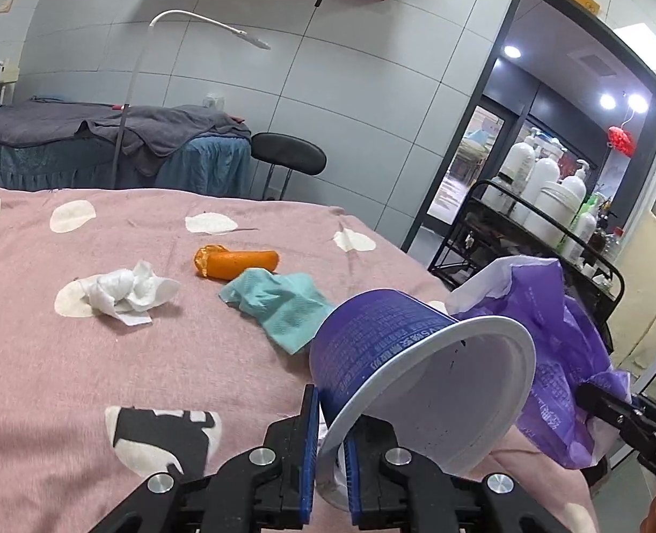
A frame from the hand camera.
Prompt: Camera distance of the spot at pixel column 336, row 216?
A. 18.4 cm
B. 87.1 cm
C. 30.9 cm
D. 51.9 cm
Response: D.

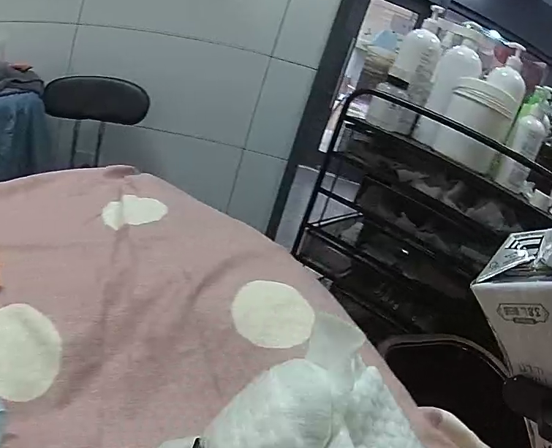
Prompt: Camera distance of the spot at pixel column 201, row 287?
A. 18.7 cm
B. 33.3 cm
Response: B.

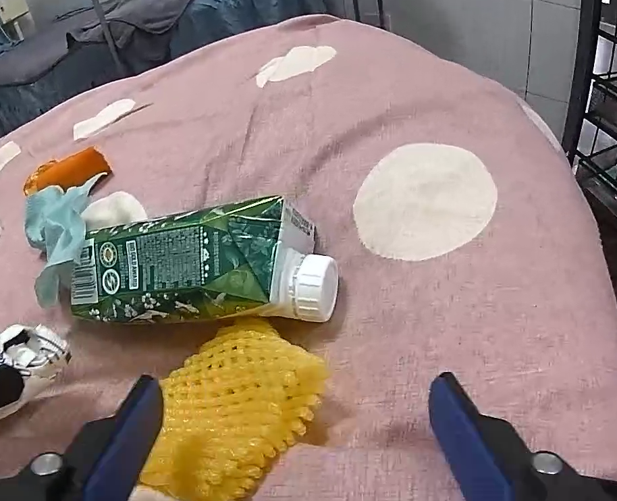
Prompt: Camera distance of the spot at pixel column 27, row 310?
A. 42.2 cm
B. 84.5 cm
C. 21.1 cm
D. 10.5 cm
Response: C.

